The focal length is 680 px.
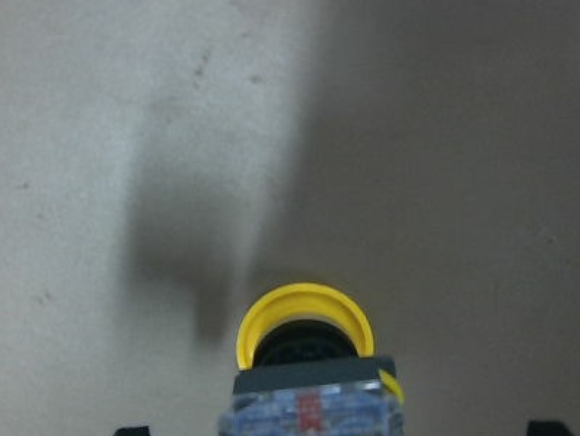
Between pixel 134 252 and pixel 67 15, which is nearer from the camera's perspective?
pixel 67 15

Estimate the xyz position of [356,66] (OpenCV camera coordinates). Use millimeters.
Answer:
(18, -40, 180)

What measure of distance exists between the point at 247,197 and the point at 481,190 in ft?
0.214

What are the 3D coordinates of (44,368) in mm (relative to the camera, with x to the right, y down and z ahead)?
(-73, 44, 203)

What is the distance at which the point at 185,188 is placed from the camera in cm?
19.0

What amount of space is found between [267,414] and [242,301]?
59mm

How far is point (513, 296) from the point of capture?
0.198m

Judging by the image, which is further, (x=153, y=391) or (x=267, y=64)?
(x=153, y=391)

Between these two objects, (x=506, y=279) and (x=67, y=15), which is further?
(x=506, y=279)

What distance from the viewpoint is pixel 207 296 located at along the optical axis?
7.90 inches

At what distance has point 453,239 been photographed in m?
0.194

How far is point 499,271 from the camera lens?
0.196 m

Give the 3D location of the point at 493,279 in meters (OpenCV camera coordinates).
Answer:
(0.058, 0.018, 0.197)

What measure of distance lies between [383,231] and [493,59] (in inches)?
2.17

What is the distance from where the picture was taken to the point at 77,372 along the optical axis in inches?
8.04

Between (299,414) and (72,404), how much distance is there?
0.305 feet

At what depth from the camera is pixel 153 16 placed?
17.6 cm

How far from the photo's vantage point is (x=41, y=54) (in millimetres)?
178

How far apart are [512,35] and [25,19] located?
4.98 inches

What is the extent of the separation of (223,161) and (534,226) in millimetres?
89

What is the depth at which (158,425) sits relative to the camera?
21.2 centimetres
